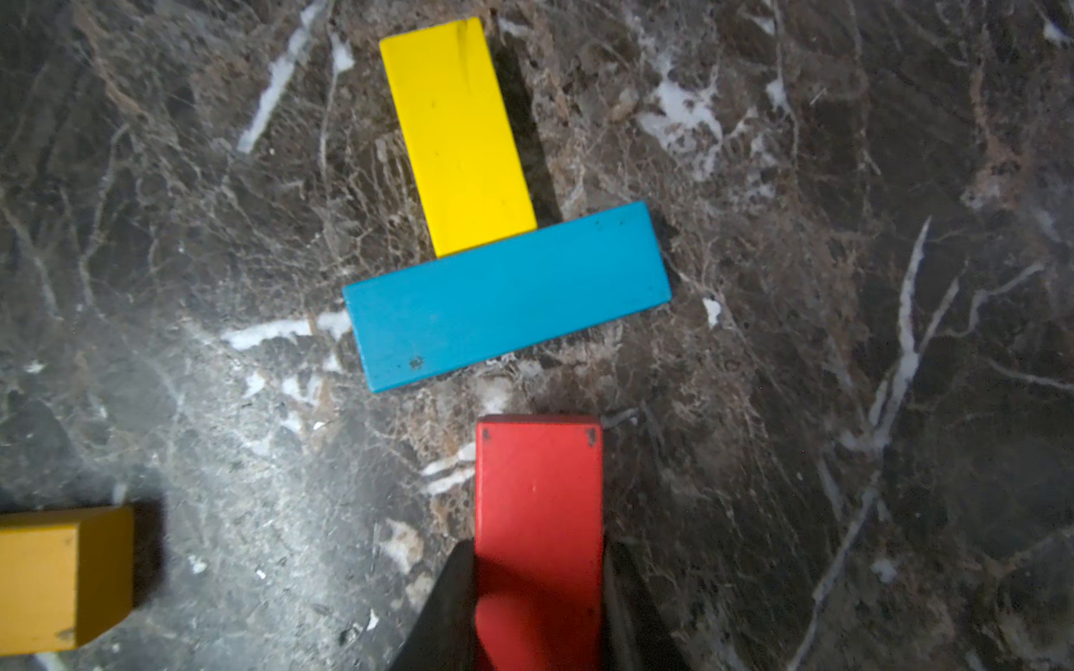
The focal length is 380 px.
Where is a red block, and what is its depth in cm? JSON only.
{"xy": [538, 539], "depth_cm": 8.5}
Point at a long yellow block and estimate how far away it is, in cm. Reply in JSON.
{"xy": [438, 61], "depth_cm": 10.7}
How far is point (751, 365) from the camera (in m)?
0.127
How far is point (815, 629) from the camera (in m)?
0.125
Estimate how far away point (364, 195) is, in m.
0.119
